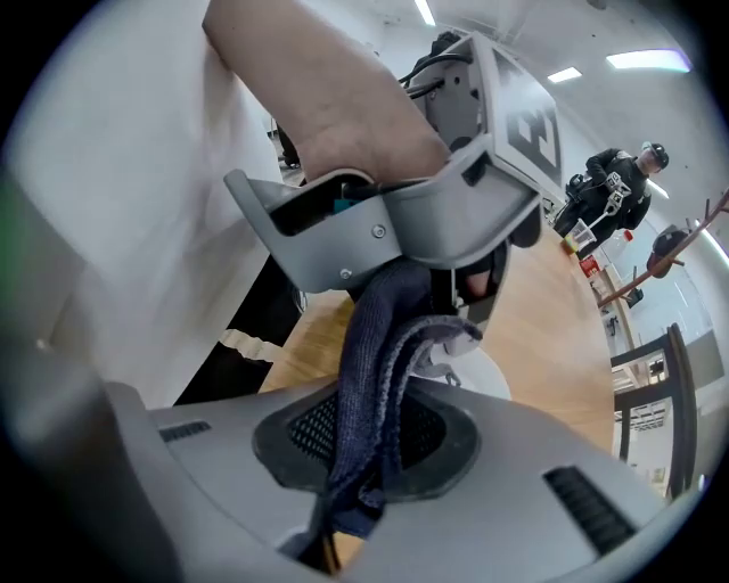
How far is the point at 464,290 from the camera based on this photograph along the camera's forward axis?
10.2 cm

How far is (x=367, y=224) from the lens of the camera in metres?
0.080

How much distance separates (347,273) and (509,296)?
0.247m

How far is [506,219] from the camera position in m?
0.061

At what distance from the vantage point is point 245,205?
0.068m

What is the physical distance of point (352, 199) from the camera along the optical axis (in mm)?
86

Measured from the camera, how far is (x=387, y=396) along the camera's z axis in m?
0.062

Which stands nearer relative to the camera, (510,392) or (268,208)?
(268,208)

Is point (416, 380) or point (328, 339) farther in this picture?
point (328, 339)

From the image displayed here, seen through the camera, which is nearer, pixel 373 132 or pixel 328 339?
pixel 373 132

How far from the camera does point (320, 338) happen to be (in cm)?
13.9

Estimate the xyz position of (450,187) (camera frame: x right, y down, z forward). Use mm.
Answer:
(31, -38, 56)

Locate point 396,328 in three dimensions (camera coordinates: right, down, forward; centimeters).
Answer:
(1.3, 1.7, 7.3)

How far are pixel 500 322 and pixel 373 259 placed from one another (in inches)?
7.76

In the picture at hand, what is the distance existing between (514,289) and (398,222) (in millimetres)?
256

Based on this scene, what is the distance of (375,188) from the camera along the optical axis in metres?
0.074

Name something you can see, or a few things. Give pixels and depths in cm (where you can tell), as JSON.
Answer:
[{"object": "person", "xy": [625, 174]}, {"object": "dark blue cloth", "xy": [383, 353], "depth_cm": 6.6}, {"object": "plate", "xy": [477, 374], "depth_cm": 13.6}]

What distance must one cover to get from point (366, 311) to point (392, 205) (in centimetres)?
4.8
